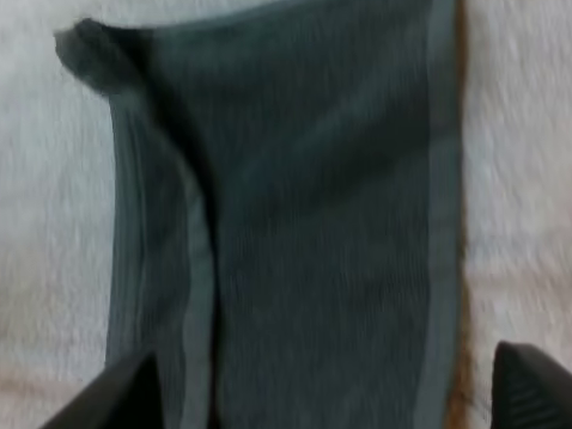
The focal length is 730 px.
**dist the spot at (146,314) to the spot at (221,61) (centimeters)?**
14.7

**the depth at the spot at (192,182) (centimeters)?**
40.2

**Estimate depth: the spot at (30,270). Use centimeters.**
48.4

